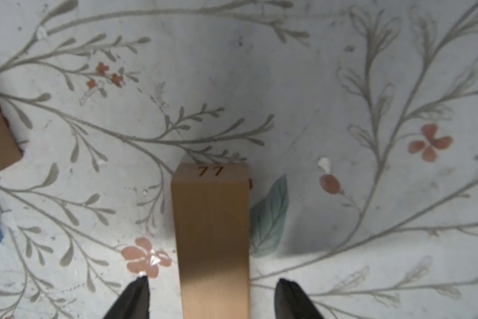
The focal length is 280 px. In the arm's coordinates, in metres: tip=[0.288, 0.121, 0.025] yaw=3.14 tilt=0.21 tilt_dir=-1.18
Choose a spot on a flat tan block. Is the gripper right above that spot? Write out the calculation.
Flat tan block: at (212, 238)
Going straight down, the gripper lands at: (218, 290)
Offset right in the picture: about -0.003 m
Offset up in the picture: about 0.020 m
Picture right, in the arm's axes = (cos(yaw), sin(yaw)) = (cos(3.14), sin(3.14)) = (-1.000, 0.002)
Picture up, in the arm's axes = (-sin(yaw), cos(yaw)) = (-0.002, -1.000)
Move = offset right * picture right + offset up * picture up = -0.003 * (-1.000, 0.002) + 0.020 * (-0.002, -1.000) = (0.003, -0.020) m
Target = tip + move = (0.288, 0.121) + (0.003, -0.020) = (0.291, 0.101) m
Length of the move = sqrt(0.003^2 + (-0.020)^2) = 0.02022 m
Lined up (within 0.02 m)? 0.02022 >= 0.02, so no
